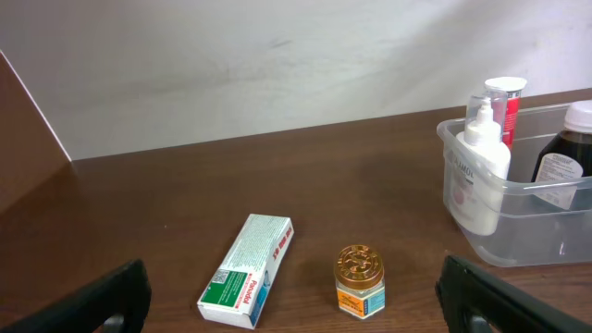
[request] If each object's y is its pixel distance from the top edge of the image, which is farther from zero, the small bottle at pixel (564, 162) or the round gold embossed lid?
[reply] the round gold embossed lid
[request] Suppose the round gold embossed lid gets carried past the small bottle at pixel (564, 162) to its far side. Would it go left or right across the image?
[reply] right
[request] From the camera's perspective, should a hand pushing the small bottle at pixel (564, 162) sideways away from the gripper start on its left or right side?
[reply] left
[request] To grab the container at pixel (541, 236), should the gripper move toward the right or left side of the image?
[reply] right
